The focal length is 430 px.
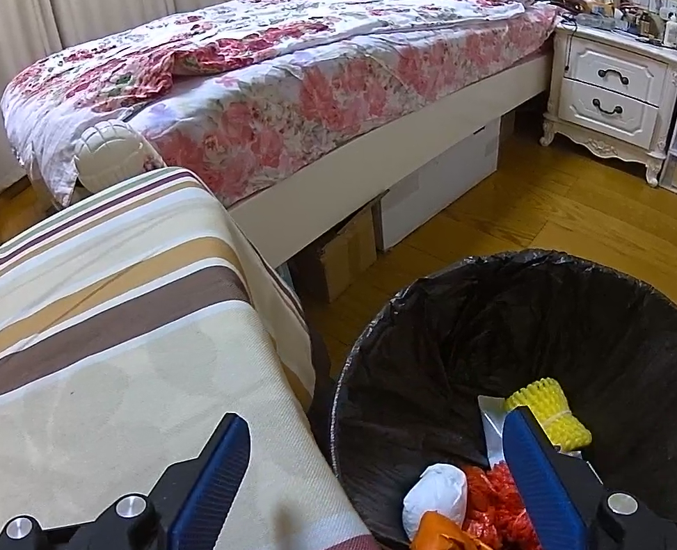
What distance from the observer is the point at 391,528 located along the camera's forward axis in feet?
0.684

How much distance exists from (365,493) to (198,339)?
115 millimetres

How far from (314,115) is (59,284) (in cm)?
59.5

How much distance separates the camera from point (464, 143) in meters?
1.237

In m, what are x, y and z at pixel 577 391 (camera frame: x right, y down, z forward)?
(0.198, 0.095, 0.305)

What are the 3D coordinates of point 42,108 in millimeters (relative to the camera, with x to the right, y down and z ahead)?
(-712, -412, 784)

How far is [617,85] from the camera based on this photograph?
124.5 cm

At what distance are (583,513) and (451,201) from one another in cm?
135.2

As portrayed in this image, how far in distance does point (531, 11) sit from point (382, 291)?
46.15 inches

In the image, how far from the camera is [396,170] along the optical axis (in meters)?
1.003

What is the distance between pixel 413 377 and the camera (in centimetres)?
28.9

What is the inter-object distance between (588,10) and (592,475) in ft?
6.393

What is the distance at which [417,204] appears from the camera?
1.210 meters

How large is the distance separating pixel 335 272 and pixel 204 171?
48.5 centimetres

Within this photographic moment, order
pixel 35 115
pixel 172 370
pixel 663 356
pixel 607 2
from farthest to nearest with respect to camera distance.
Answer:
pixel 607 2
pixel 35 115
pixel 663 356
pixel 172 370

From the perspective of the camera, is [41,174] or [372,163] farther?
[372,163]

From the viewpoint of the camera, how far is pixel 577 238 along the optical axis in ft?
3.829

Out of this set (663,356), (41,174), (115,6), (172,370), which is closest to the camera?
(172,370)

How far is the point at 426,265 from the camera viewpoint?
114.9 cm

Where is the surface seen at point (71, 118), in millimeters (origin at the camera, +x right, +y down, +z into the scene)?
(-400, -239, 515)

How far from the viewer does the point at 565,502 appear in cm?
6.7

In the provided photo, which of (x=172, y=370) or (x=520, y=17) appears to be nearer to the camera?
(x=172, y=370)
